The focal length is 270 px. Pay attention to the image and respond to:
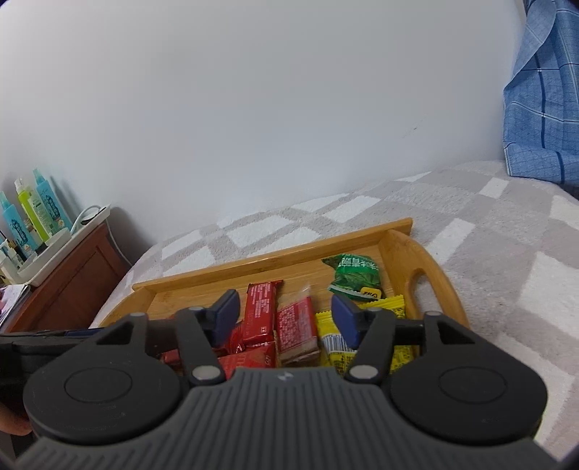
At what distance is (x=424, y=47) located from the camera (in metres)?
0.350

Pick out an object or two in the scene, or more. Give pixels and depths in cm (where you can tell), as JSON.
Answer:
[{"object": "green packet", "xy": [356, 277], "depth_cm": 20.9}, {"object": "blue checked cloth", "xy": [543, 101]}, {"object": "red bars", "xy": [261, 307], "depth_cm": 23.1}]

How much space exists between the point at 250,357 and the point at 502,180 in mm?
430

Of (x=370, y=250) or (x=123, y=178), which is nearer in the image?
(x=370, y=250)

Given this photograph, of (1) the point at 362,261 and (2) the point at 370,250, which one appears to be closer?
(1) the point at 362,261

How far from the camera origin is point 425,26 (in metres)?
0.328

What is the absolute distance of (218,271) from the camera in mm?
310

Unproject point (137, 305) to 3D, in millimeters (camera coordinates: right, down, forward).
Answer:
(-197, 99, 309)

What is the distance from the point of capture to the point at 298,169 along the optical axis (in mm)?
501

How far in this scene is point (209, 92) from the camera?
1.424 ft

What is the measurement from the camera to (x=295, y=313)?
0.719ft

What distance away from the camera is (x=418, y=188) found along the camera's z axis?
39.1 centimetres

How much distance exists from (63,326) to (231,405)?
1.729 feet

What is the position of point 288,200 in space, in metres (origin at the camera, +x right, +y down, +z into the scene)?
(0.004, -0.059, 0.535)

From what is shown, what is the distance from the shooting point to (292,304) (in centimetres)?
22.9

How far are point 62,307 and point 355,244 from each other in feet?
1.687

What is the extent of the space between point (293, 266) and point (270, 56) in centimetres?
35.4

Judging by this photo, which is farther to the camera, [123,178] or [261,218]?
[123,178]
